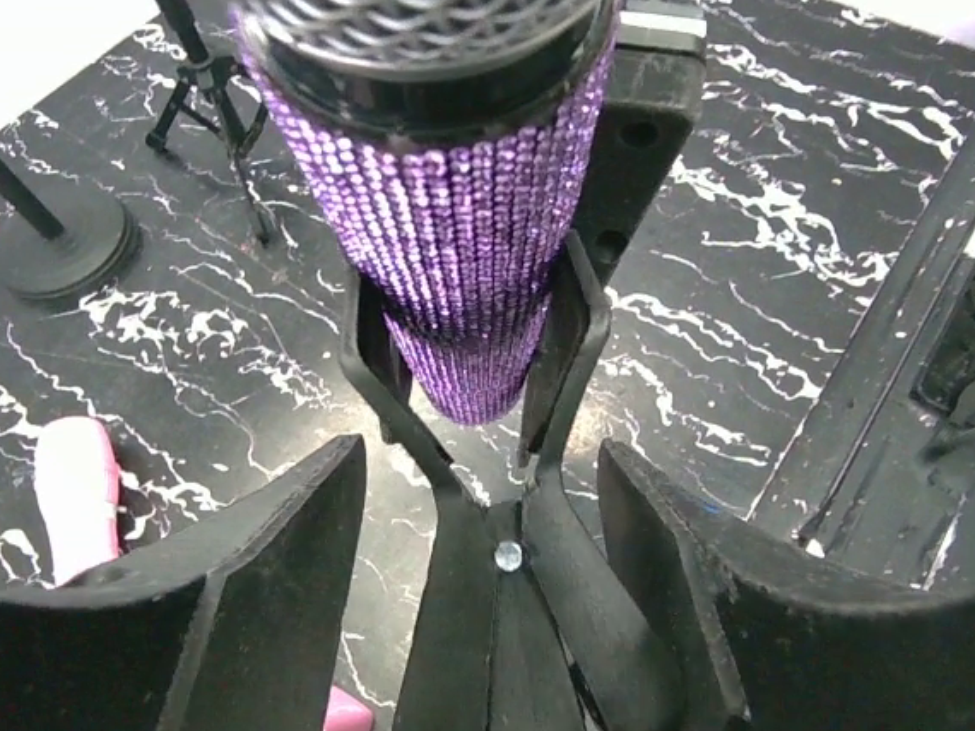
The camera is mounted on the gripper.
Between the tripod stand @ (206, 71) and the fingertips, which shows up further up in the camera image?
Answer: the tripod stand @ (206, 71)
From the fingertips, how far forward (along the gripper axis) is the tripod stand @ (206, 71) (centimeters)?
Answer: 38.5
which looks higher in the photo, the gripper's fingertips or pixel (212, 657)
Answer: the gripper's fingertips
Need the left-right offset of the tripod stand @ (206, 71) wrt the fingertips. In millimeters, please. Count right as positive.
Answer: -201
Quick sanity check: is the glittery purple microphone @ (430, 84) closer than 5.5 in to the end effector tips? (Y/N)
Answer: Y
